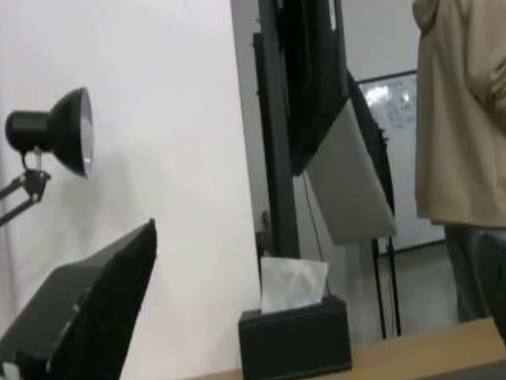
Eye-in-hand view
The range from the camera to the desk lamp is 716 millimeters.
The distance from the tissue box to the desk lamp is 520 millimeters.
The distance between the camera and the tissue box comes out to 737 millimeters.
